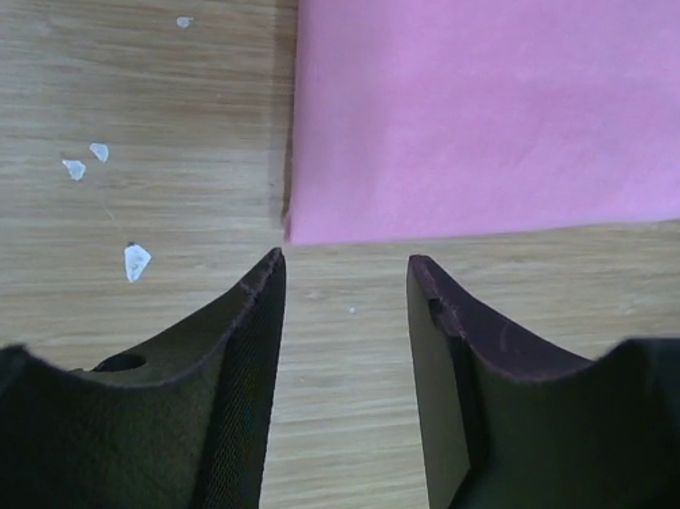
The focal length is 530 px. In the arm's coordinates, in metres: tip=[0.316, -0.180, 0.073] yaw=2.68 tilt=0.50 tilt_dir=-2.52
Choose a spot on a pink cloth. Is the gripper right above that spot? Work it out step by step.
Pink cloth: pixel (539, 49)
Spot straight below the gripper: (316, 191)
Offset right in the image: about 0.080 m
Offset up in the image: about 0.049 m
Image right, in the arm's axes = (cos(yaw), sin(yaw)) = (cos(2.68), sin(2.68)) = (-0.895, 0.445)
Image up, in the arm's axes = (-sin(yaw), cos(yaw)) = (-0.445, -0.895)
Move = offset right * image right + offset up * image up = 0.080 * (-0.895, 0.445) + 0.049 * (-0.445, -0.895) = (-0.093, -0.008) m
New position = tip + move = (0.316, -0.180) + (-0.093, -0.008) = (0.223, -0.188) m
Length of the move = sqrt((-0.093)^2 + (-0.008)^2) = 0.093 m
Lined up (within 0.02 m)? 0.093 >= 0.02, so no
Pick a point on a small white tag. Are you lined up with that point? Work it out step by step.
Small white tag: pixel (138, 256)
Spot straight below the gripper: (316, 191)
Offset right in the image: about -0.066 m
Offset up in the image: about -0.024 m
Image right, in the arm's axes = (cos(yaw), sin(yaw)) = (cos(2.68), sin(2.68)) = (-0.895, 0.445)
Image up, in the arm's axes = (-sin(yaw), cos(yaw)) = (-0.445, -0.895)
Move = offset right * image right + offset up * image up = -0.066 * (-0.895, 0.445) + (-0.024) * (-0.445, -0.895) = (0.070, -0.008) m
New position = tip + move = (0.316, -0.180) + (0.070, -0.008) = (0.386, -0.188) m
Length of the move = sqrt(0.070^2 + (-0.008)^2) = 0.070 m
Lined up (within 0.02 m)? 0.070 >= 0.02, so no
